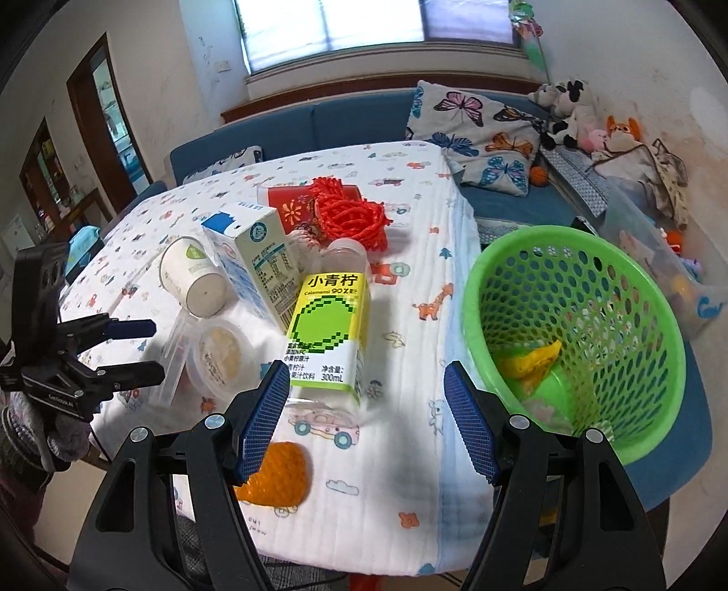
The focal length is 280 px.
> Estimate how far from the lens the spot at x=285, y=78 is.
60.9 inches
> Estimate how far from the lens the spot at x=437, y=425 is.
6.7 inches
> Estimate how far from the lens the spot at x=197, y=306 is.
9.9 inches
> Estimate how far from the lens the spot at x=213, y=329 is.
7.4 inches
